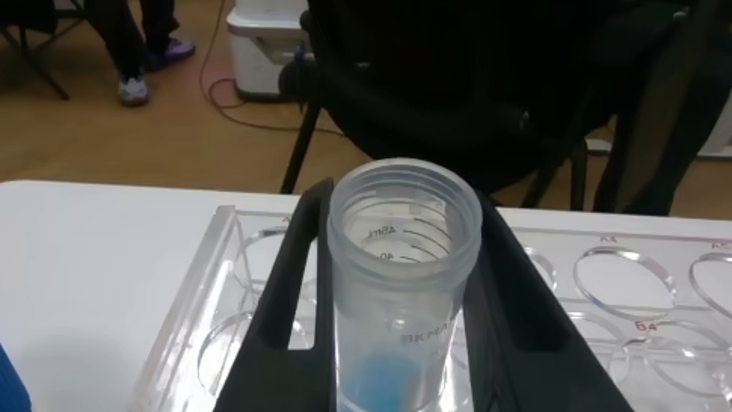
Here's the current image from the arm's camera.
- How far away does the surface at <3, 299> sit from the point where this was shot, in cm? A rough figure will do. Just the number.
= 23
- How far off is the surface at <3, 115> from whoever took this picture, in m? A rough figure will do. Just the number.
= 1.75
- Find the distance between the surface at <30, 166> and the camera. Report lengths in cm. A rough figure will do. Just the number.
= 151
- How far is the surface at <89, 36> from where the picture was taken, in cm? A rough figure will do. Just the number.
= 231
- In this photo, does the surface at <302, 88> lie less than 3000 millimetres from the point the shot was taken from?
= yes
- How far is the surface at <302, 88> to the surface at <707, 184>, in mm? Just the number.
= 1357
